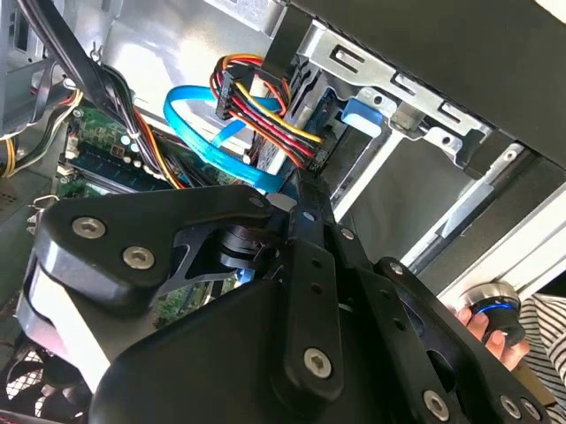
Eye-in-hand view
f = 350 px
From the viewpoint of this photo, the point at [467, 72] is 119 mm away.
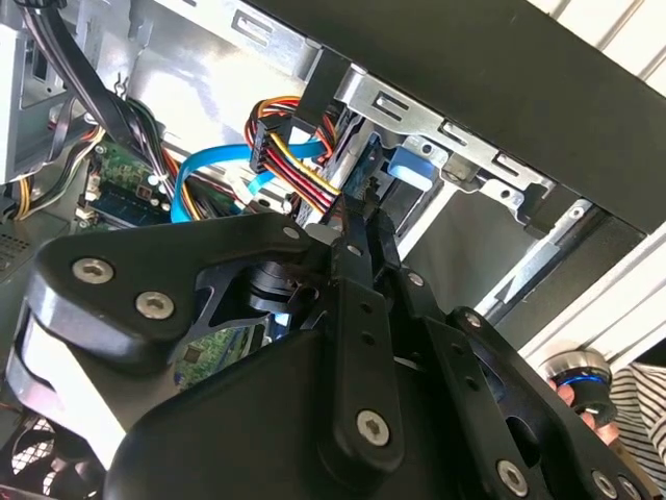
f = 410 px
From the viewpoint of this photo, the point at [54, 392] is 76 mm away.
